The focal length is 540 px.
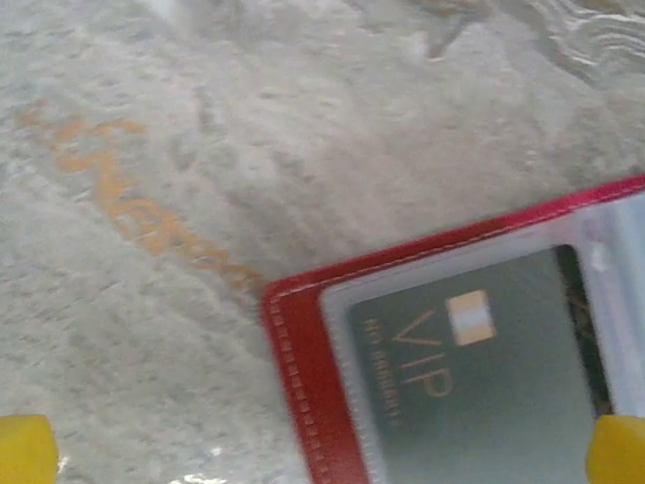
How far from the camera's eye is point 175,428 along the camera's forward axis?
12.4 cm

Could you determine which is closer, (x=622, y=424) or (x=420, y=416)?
(x=622, y=424)

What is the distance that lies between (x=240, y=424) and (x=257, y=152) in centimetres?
6.4

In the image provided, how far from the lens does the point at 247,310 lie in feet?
0.409

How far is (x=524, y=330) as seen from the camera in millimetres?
129

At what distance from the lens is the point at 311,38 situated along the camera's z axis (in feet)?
0.407

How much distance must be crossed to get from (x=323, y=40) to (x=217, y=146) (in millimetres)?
35

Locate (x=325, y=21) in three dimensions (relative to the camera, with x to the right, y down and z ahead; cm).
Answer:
(0.1, -5.1, 12.4)

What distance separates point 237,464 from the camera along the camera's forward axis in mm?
126

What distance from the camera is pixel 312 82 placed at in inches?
4.90

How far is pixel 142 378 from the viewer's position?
0.123 m

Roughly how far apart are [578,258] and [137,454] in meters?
0.115

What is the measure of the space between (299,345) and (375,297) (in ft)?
0.069

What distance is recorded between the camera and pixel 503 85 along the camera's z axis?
0.129 meters

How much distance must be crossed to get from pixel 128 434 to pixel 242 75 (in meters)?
0.087

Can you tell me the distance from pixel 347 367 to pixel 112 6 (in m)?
0.099

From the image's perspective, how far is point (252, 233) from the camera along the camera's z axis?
0.124 m

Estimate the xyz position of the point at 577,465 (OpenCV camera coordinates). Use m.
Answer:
(0.062, 0.055, 0.131)

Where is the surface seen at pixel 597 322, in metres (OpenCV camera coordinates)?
(0.067, 0.020, 0.131)

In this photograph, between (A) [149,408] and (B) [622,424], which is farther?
(A) [149,408]
